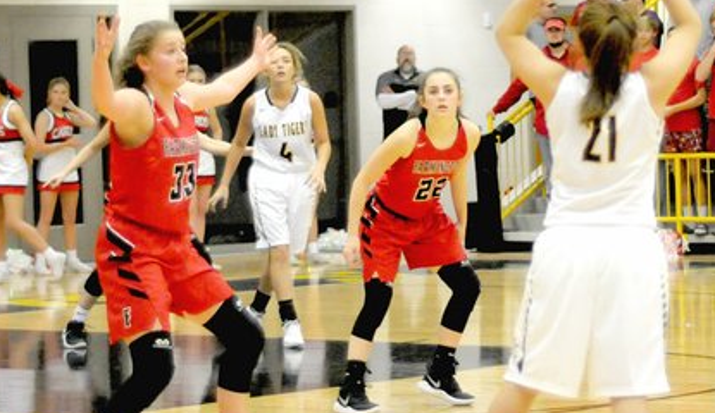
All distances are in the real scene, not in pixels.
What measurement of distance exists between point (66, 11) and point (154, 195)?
12905mm

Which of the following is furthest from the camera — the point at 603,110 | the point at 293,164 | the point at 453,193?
the point at 293,164

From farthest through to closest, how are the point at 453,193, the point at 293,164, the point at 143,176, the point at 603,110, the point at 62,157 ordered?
the point at 62,157 > the point at 293,164 > the point at 453,193 > the point at 143,176 > the point at 603,110

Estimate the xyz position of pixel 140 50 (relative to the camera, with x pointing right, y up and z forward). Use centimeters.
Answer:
(-84, 60, 737)

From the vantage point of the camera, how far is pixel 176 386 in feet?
35.6

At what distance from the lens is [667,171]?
19.7 meters

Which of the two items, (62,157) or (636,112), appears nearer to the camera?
(636,112)

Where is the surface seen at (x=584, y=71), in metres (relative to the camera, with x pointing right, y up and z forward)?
(0.76, 0.45, 6.38)

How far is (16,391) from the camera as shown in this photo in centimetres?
1086

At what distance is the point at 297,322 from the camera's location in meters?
12.6

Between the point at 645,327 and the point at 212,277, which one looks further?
the point at 212,277

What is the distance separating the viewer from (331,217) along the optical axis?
22507 mm

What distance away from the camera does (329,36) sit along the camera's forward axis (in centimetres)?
2236

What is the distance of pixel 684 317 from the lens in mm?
13659

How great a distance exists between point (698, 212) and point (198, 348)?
26.6 ft

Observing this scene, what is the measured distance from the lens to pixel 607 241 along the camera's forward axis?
6.24 metres

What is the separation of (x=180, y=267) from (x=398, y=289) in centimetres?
911

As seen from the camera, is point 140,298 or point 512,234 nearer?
point 140,298

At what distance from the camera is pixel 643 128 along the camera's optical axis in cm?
629

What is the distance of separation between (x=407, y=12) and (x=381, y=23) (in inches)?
17.5

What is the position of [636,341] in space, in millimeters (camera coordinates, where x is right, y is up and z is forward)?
(910, -441, 6246)

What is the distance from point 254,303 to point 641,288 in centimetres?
723

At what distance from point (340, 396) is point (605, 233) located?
11.9 feet
